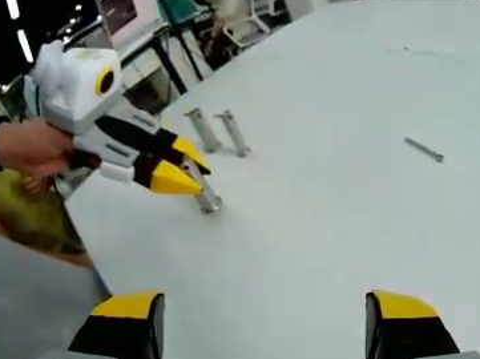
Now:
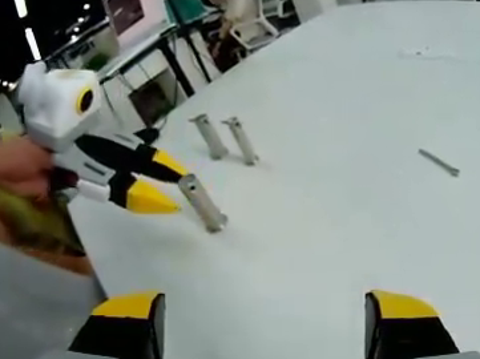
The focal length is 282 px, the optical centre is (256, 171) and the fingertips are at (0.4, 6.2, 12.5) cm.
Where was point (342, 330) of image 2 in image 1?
[341, 328]
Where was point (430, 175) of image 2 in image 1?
[420, 166]
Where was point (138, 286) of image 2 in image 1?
[138, 284]
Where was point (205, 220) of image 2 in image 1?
[204, 212]
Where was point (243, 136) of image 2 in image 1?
[236, 128]
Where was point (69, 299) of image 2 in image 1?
[71, 292]
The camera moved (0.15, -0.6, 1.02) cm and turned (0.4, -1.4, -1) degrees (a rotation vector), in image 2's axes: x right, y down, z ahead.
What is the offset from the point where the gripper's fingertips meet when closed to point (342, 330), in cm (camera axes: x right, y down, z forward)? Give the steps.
In image 1: (341, 328)
Lens distortion: too large to triangulate
Depth by eye ~ 16.1 cm
Right of the camera ~ 5.8 cm
Down from the camera ~ 10.6 cm
From the fingertips = (right, down, depth) - fingertips = (5.8, 10.6, 16.1) - (0.4, 6.2, 12.5) = (5.4, 4.4, 3.6) cm
Is that point where the fingertips would close? no
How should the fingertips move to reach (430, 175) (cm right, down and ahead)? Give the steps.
In image 1: (420, 166)
Lens distortion: too large to triangulate
Depth by eye ~ 22.7 cm
Right of the camera ~ 16.3 cm
Down from the camera ~ 0.4 cm
From the fingertips = (right, down, depth) - fingertips = (16.3, 0.4, 22.7) - (0.4, 6.2, 12.5) = (15.9, -5.8, 10.2) cm
Is that point where the fingertips would close? no
